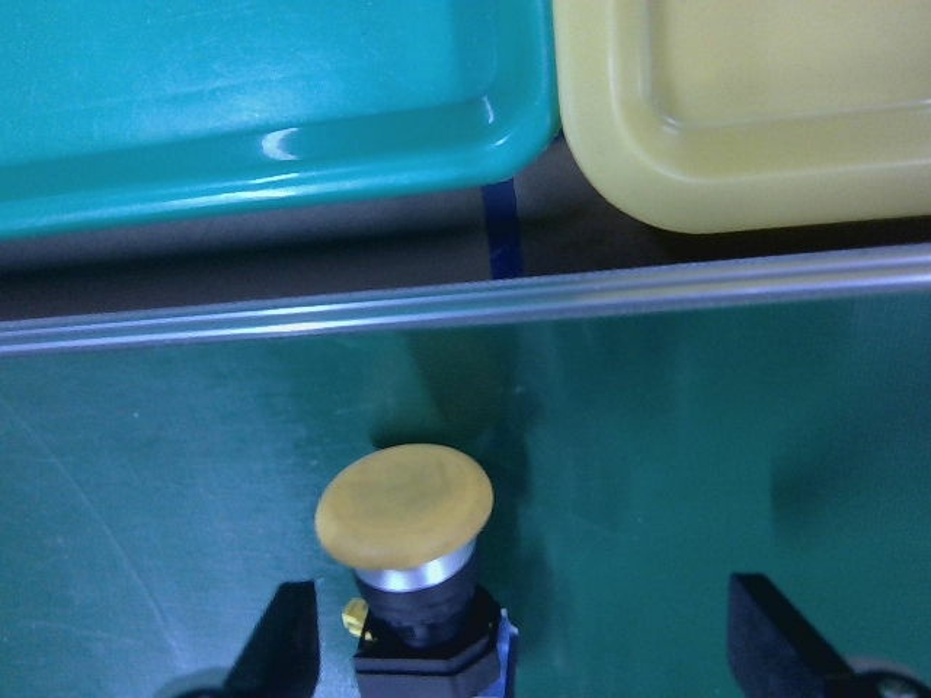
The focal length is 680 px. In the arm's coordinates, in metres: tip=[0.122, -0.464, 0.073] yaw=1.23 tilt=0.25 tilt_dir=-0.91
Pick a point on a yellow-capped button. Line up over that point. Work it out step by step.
Yellow-capped button: at (409, 502)
Going straight down, the gripper lands at: (518, 592)
Error right in the picture ≈ -0.023 m
Error up in the picture ≈ 0.029 m
Picture right, in the arm's axes = (cos(yaw), sin(yaw)) = (cos(1.23), sin(1.23)) = (0.334, 0.942)
Picture up, in the arm's axes = (-sin(yaw), cos(yaw)) = (-0.942, 0.334)
Move = error right × picture right + error up × picture up = -0.023 × (0.334, 0.942) + 0.029 × (-0.942, 0.334) = (-0.035, -0.012) m
New position = tip + move = (0.122, -0.464) + (-0.035, -0.012) = (0.087, -0.476) m
Distance to move = √((-0.035)² + (-0.012)²) = 0.037 m
Lined up before the move (within 0.02 m)? 0.037 ≥ 0.02, so no
